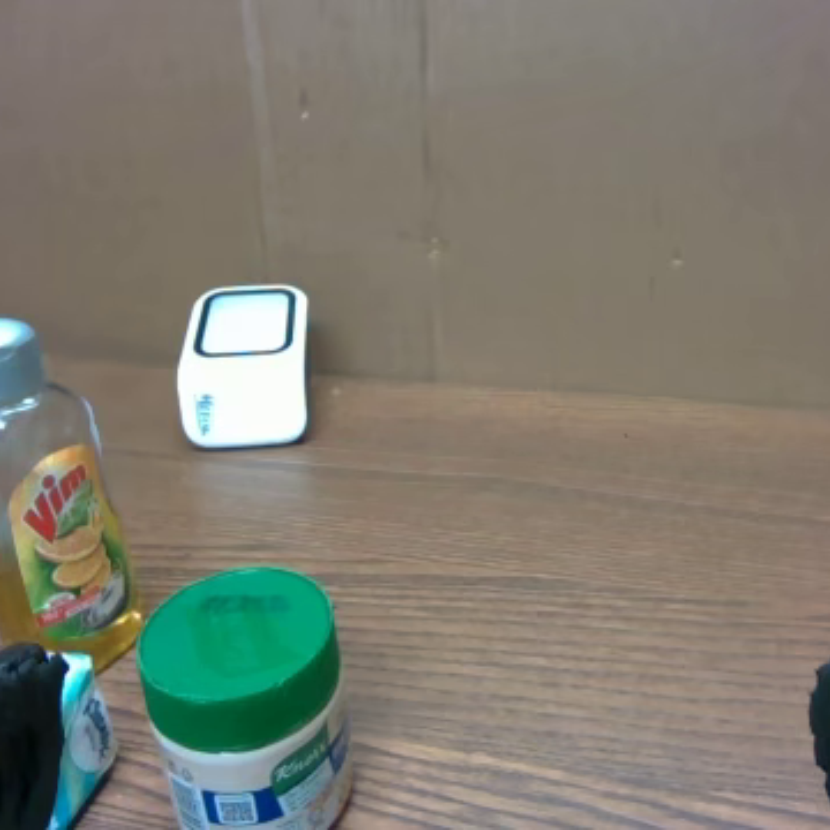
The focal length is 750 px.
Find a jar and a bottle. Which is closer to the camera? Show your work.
Jar: pixel (240, 649), depth ≈ 24.6 cm
Bottle: pixel (40, 526), depth ≈ 30.9 cm
Depths: 24.6 < 30.9
Closer to the camera: jar
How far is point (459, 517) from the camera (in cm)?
46.2
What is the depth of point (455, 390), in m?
0.64
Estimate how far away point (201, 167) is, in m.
0.63
